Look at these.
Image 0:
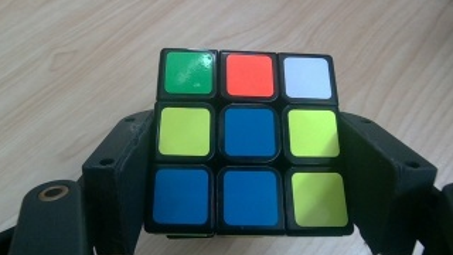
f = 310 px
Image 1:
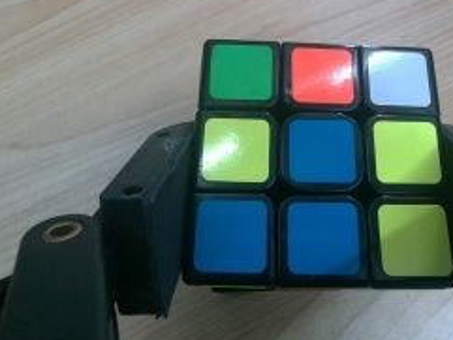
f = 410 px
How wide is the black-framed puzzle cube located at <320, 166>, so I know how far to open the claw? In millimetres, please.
53 mm.
